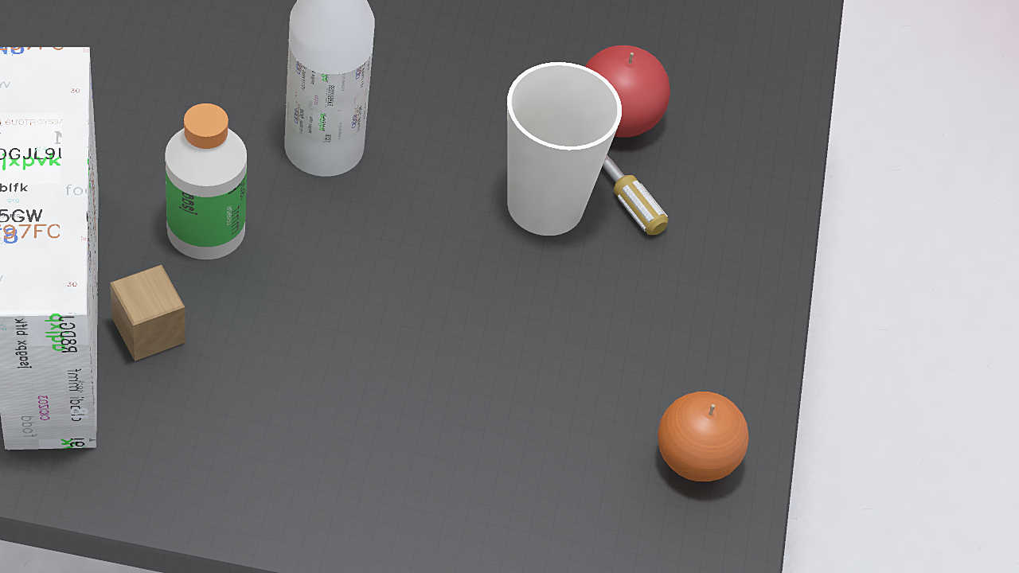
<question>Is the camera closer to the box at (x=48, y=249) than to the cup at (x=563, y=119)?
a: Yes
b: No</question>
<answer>a</answer>
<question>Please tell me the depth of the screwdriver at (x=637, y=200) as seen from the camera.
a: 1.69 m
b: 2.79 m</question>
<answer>a</answer>
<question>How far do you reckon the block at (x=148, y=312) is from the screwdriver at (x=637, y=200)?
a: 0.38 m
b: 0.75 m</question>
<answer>a</answer>
